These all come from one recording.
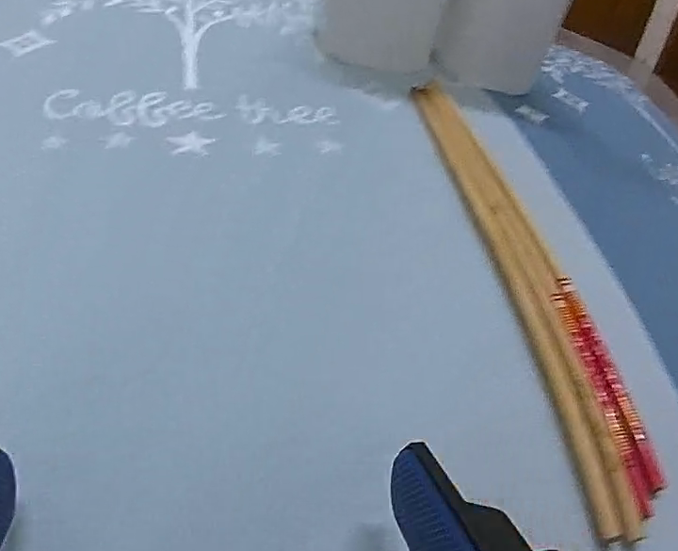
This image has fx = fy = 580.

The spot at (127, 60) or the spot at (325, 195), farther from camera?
The spot at (127, 60) is the more distant one.

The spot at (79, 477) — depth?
I'd estimate 121 millimetres.

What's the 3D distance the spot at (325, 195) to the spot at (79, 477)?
roughly 137 millimetres

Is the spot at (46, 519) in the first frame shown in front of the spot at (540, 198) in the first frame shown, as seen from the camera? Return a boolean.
True

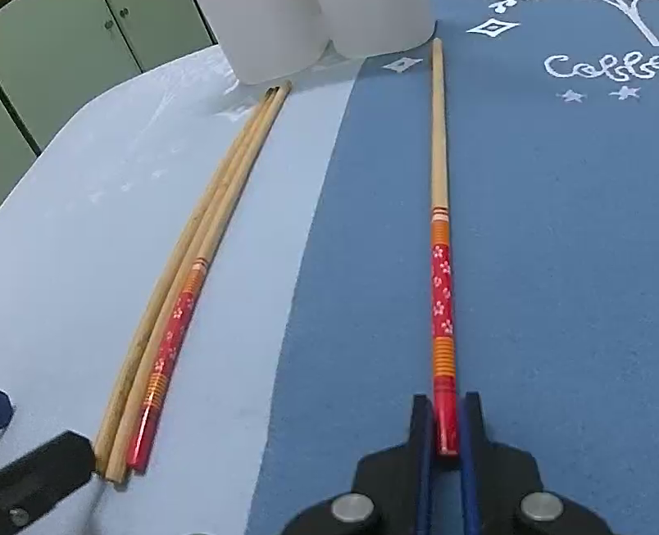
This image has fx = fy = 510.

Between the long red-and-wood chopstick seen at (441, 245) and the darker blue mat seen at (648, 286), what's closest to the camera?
The darker blue mat, I think.

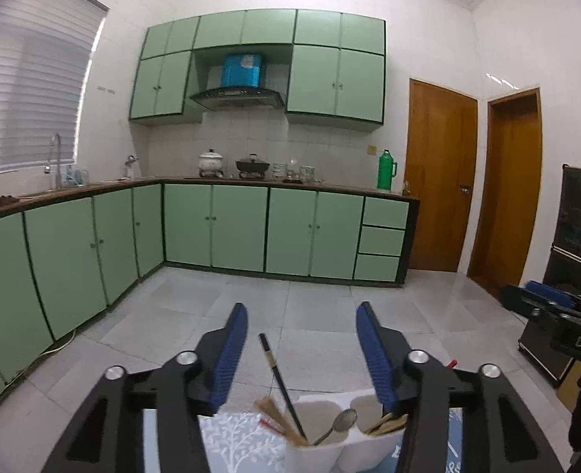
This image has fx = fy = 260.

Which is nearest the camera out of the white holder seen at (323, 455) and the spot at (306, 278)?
The white holder seen at (323, 455) sits closer.

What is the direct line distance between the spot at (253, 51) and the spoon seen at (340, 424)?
Around 2495 millimetres.

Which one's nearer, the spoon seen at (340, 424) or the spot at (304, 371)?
The closer one is the spoon seen at (340, 424).

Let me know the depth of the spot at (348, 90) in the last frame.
Maybe 1782 millimetres.

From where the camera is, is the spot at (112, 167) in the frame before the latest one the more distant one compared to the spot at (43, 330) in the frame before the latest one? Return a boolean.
True

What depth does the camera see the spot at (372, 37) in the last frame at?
About 1624 millimetres from the camera.

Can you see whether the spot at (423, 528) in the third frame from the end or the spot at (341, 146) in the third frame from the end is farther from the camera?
The spot at (341, 146) in the third frame from the end.

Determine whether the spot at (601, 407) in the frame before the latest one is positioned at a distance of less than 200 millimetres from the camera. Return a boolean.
True

